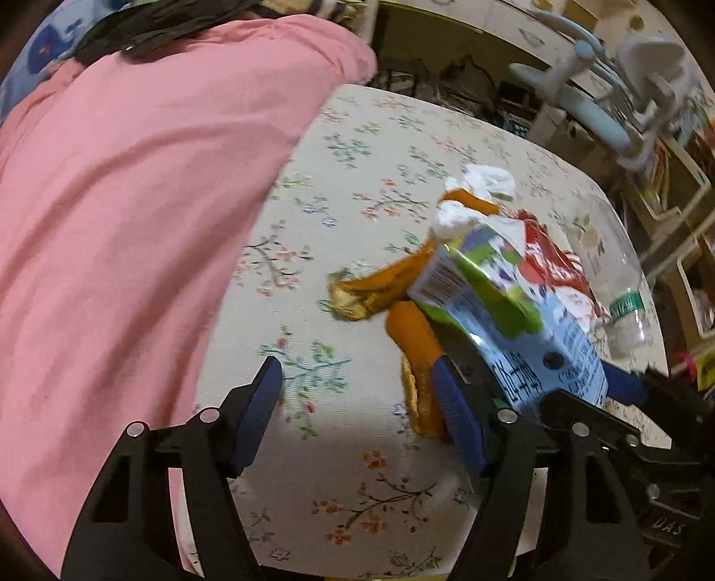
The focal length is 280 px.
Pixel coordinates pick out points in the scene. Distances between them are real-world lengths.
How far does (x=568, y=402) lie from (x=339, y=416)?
0.347 ft

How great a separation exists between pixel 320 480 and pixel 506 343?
10.6cm

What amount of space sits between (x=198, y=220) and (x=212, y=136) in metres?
0.074

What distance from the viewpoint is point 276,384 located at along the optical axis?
113 millimetres

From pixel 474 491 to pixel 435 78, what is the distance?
159.9cm

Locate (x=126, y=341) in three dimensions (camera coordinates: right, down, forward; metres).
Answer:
(-0.105, 0.023, 0.092)

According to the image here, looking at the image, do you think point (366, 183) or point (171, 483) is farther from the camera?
point (366, 183)

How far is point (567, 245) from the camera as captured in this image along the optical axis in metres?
0.221

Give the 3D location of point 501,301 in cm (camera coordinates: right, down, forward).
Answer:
(6.3, 0.5, 10.7)

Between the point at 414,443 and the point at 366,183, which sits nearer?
the point at 414,443

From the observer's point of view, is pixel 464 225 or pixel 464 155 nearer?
pixel 464 225

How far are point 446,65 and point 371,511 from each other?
5.652 ft

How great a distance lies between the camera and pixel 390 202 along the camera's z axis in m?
0.197

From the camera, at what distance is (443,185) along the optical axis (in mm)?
220

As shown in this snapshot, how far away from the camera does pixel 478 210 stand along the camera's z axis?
0.594 ft

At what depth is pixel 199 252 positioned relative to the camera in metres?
0.134

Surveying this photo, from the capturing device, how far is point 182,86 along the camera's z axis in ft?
0.530

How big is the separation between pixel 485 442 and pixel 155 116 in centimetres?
26.1

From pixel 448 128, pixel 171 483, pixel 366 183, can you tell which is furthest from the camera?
pixel 448 128

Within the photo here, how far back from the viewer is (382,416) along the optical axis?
12.3 centimetres

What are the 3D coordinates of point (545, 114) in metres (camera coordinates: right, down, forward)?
(0.865, -0.806, 0.835)

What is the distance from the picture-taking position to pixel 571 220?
247mm

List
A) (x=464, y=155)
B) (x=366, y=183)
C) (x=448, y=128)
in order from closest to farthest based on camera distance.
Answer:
(x=366, y=183) → (x=464, y=155) → (x=448, y=128)
